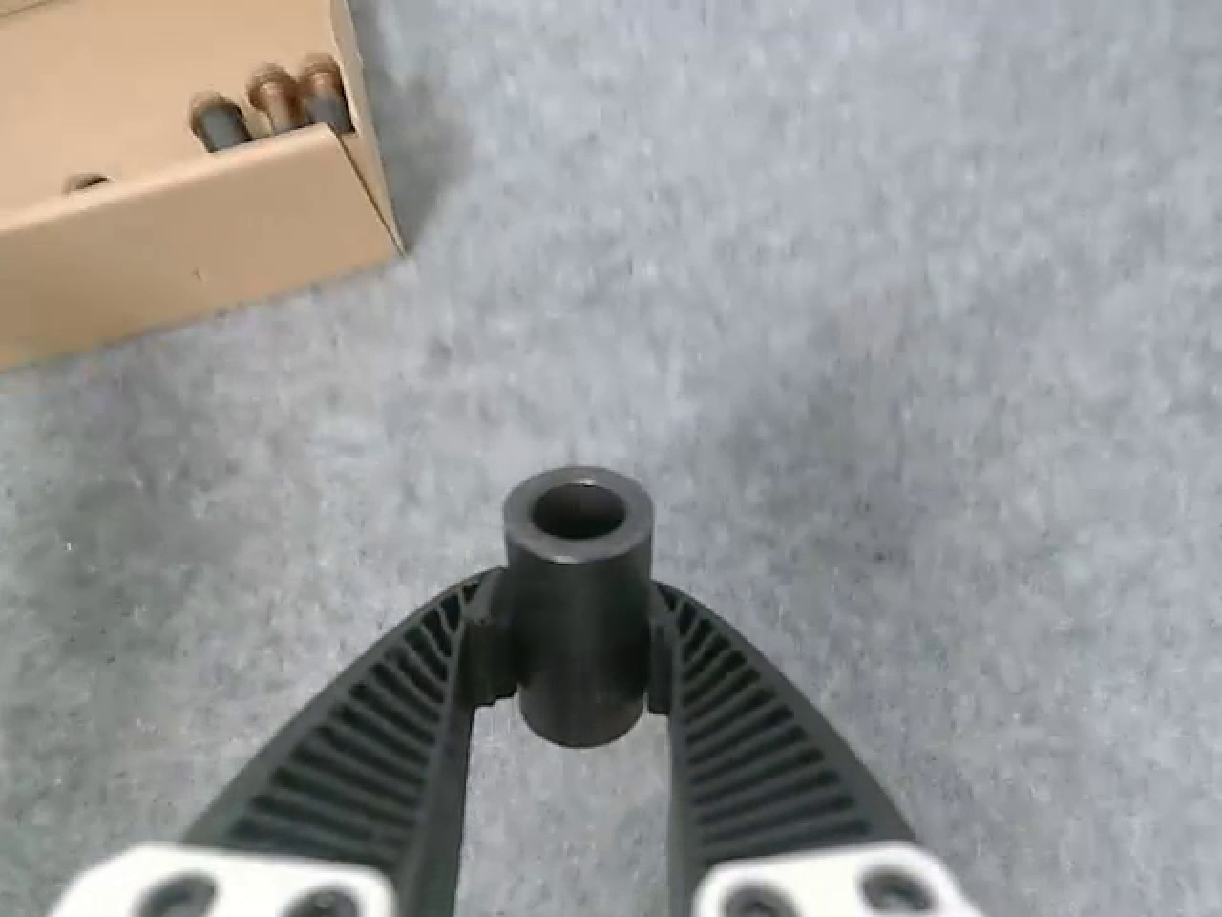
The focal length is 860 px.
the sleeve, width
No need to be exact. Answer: 1 in
